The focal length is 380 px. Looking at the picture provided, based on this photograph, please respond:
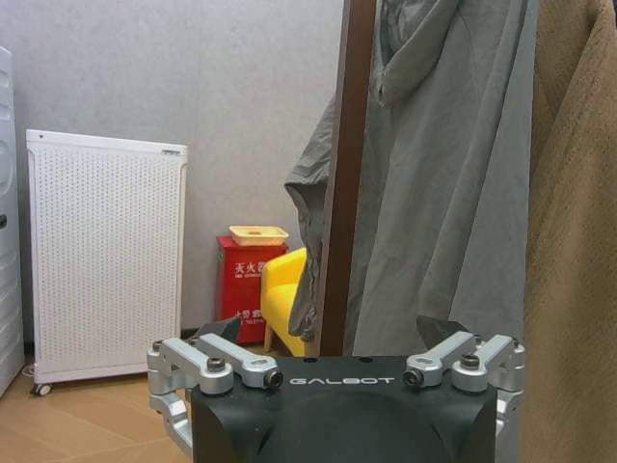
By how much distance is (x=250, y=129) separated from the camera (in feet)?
6.419

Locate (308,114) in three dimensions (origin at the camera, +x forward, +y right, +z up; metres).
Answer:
(2.066, -0.007, 0.668)

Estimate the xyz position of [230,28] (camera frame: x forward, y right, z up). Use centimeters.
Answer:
(181.1, -38.2, 100.3)

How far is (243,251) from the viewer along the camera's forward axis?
1.802 meters

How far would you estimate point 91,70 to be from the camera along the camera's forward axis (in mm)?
1615

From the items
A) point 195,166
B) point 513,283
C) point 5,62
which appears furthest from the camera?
point 195,166

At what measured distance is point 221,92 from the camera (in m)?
1.856

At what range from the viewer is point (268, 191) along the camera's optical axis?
2059 millimetres

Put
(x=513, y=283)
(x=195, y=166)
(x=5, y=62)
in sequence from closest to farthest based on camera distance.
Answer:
1. (x=513, y=283)
2. (x=5, y=62)
3. (x=195, y=166)

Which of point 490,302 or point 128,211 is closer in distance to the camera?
point 490,302

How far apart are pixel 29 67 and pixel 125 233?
2.647 ft

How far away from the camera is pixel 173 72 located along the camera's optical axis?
174.6cm

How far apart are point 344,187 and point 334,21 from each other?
181.6 centimetres

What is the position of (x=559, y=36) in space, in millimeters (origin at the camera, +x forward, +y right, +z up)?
(365, 242, 195)

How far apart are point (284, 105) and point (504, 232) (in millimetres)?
1846

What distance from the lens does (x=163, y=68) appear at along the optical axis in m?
1.728

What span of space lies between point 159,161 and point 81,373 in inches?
35.08

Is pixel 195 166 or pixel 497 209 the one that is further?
pixel 195 166

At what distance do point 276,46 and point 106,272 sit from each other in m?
1.348

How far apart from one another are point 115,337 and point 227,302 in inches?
19.38

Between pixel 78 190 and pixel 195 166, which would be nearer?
pixel 78 190

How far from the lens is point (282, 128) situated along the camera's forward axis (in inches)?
79.80

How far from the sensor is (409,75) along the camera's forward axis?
0.461 metres
